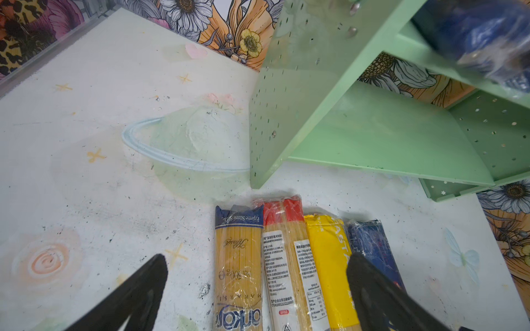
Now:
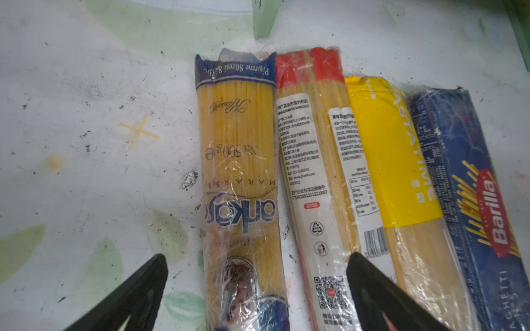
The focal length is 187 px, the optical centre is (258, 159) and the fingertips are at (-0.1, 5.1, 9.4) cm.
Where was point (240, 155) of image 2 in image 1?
[240, 278]
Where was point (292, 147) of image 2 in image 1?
[271, 267]
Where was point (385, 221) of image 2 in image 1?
[332, 323]
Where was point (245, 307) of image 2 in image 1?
out of view
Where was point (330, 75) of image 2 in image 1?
[295, 217]
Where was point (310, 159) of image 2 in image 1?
[282, 277]
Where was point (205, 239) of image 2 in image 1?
out of view
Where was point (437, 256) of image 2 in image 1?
out of view
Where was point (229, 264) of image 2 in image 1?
out of view
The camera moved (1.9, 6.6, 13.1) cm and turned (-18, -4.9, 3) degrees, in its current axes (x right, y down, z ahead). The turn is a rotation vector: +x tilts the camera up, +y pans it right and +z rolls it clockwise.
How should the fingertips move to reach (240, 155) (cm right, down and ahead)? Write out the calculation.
In image 1: (240, 278)
Lens distortion: small, but non-square pixels can throw off triangulation
Estimated depth ≈ 14.5 cm
Right of the camera = (x - centre x) * depth / focal length = (240 - 258) * 14.5 / 187 = -1.4 cm
Down from the camera = (y - centre y) * depth / focal length = (155 - 159) * 14.5 / 187 = -0.3 cm
From the fingertips = (right, down, depth) - fingertips = (-1.4, -0.3, 14.5) - (-0.1, 5.1, 9.4) = (-1.3, -5.4, 5.1) cm
If I closed now, would that point be between the fingertips? no
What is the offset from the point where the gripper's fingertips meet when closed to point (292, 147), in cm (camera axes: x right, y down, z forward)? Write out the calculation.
In image 1: (271, 267)
Lens distortion: small, but non-square pixels can throw off triangulation
Estimated depth ≈ 17.0 cm
Right of the camera = (x - centre x) * depth / focal length = (292 - 258) * 17.0 / 187 = 3.1 cm
Down from the camera = (y - centre y) * depth / focal length = (147 - 159) * 17.0 / 187 = -1.1 cm
From the fingertips = (right, down, depth) - fingertips = (3.1, -1.1, 17.0) - (-0.1, 5.1, 9.4) = (3.2, -6.2, 7.6) cm
If I closed now, would that point be between the fingertips? no
